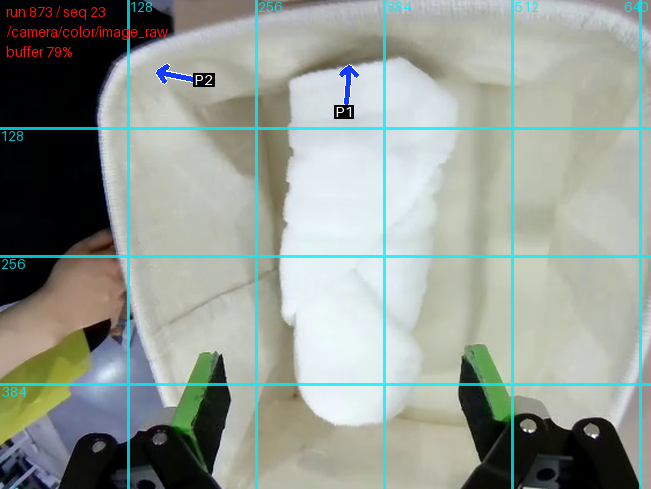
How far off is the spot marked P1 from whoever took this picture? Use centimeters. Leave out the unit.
16.8
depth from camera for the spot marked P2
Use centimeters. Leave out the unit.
14.9
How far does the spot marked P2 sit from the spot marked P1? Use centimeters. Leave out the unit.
7.9
